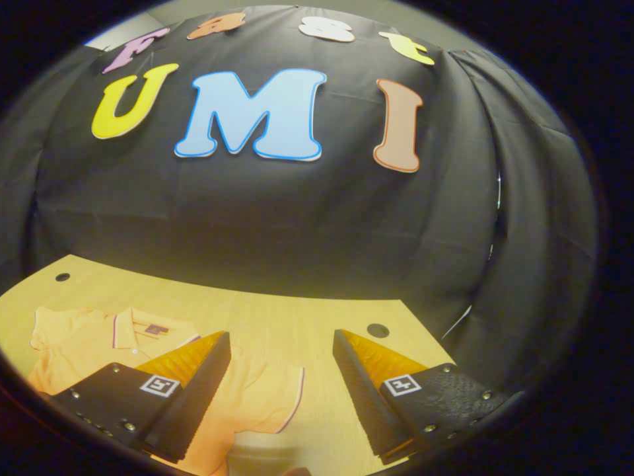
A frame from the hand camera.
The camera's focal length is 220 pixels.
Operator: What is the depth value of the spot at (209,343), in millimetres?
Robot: The camera is 107 mm from the spot at (209,343).
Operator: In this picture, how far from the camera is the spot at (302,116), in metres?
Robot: That's 0.415 m.
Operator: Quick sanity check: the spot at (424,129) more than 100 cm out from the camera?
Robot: nope
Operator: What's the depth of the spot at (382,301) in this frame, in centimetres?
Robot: Close to 53.6 cm.
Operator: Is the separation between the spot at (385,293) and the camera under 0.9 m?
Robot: yep
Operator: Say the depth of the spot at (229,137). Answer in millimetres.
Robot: Roughly 401 mm from the viewpoint.
